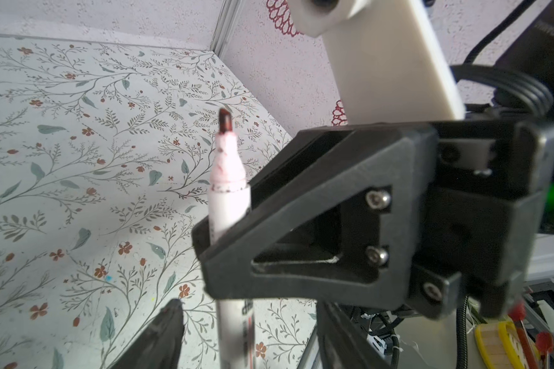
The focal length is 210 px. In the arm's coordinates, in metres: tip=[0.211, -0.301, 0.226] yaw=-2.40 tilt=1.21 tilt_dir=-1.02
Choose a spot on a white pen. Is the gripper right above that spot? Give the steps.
White pen: at (229, 198)
Where the gripper would land: (250, 310)
Gap right in the picture ≈ -0.029 m
Gap up in the picture ≈ 0.022 m
Picture right, in the arm's axes = (cos(yaw), sin(yaw)) = (cos(-2.40), sin(-2.40)) = (-0.737, -0.675)
Picture up, in the arm's axes = (-sin(yaw), cos(yaw)) = (0.675, -0.737)
Move = gap right × picture right + gap up × picture up = -0.029 × (-0.737, -0.675) + 0.022 × (0.675, -0.737) = (0.036, 0.003) m
Target = tip + move = (0.211, -0.301) + (0.036, 0.003) = (0.247, -0.298) m
Length of the move = √(0.036² + 0.003²) = 0.036 m
Lined up (within 0.02 m)? 0.036 ≥ 0.02, so no
